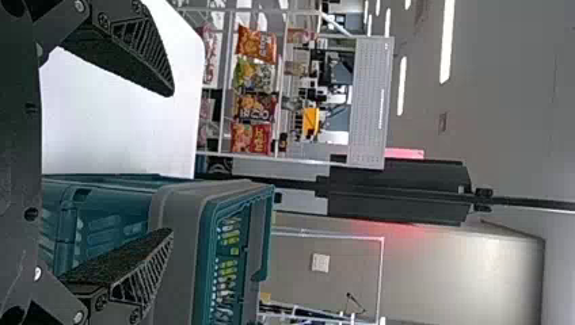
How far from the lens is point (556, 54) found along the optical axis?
7.046ft

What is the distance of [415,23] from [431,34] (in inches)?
50.39

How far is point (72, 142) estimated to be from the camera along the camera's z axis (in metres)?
0.395

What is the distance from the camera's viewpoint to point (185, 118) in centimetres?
70.4

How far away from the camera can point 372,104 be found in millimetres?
1539

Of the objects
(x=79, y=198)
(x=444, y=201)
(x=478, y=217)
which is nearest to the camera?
(x=79, y=198)

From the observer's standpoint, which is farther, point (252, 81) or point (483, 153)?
point (483, 153)

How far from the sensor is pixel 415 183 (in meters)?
1.472

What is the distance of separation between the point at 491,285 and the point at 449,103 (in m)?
2.467

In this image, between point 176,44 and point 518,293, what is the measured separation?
2584 millimetres

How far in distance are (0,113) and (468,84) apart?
4.024 meters

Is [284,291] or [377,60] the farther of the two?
[284,291]

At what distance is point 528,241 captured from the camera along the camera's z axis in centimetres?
203.2

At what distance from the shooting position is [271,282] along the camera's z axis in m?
2.276

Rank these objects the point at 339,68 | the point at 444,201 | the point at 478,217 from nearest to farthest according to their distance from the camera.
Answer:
the point at 444,201 < the point at 478,217 < the point at 339,68

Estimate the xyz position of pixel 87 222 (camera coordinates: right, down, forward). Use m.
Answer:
(-0.189, 0.058, 0.274)

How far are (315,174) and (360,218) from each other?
0.755 meters

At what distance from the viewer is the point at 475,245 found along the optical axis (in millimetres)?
2076

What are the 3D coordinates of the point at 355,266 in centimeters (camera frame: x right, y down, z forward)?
(51.1, 78.6, 219.2)

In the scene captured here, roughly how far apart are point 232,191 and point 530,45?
3146 millimetres

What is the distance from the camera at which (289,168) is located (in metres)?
2.322

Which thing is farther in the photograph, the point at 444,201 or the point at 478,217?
the point at 478,217

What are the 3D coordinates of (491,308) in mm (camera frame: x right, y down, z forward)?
(1431, 1032, 2038)
